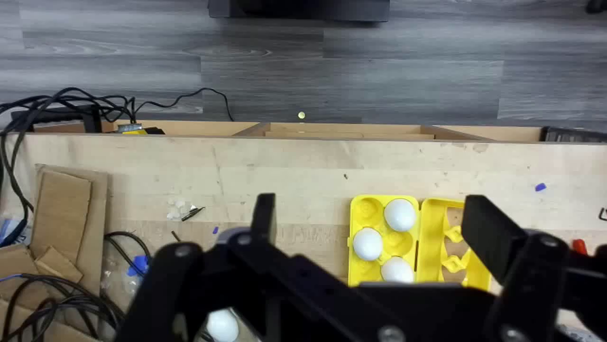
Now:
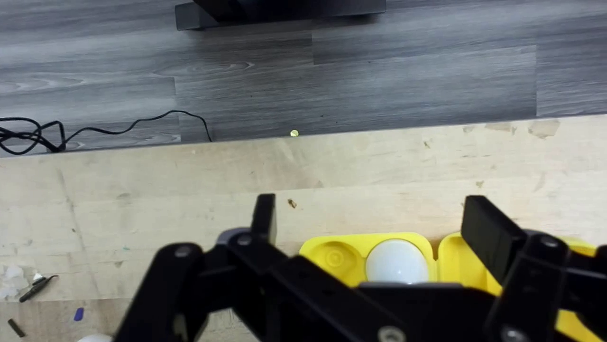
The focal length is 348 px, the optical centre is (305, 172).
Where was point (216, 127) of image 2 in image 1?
[234, 103]
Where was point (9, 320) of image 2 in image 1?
[172, 231]
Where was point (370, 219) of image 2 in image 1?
[387, 188]
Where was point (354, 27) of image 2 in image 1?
[359, 29]
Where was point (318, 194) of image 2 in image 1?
[361, 172]
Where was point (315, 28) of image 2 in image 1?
[326, 27]
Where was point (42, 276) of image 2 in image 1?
[196, 207]
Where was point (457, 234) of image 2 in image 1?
[431, 198]
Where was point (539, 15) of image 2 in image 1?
[509, 37]
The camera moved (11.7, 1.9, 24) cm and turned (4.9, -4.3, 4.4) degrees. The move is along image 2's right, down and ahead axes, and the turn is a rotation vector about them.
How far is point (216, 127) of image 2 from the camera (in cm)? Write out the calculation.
Match in image 1: (234, 103)
Lens distortion: small
Corrected for the turn = (234, 103) rotated by (-4.9, 4.3, -4.4) degrees = (258, 139)
Parallax in x = 258 - 216 = 42 px
Pixels from centre = 258 - 305 = -47 px
Depth = (focal length * move right - pixels from centre * move ahead) / parallax = (348 * 11.7 - (-47) * 24) / 42 = (4071.6 - (-1128)) / 42 = 5199.6 / 42 = 123.8 cm
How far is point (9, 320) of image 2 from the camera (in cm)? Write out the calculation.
Match in image 1: (172, 231)
Lens distortion: small
Corrected for the turn = (172, 231) rotated by (-4.9, 4.3, -4.4) degrees = (205, 269)
Parallax in x = 205 - 9 = 196 px
Pixels from centre = 205 - 305 = -100 px
Depth = (focal length * move right - pixels from centre * move ahead) / parallax = (348 * 11.7 - (-100) * 24) / 196 = (4071.6 - (-2400)) / 196 = 6471.6 / 196 = 33.0 cm
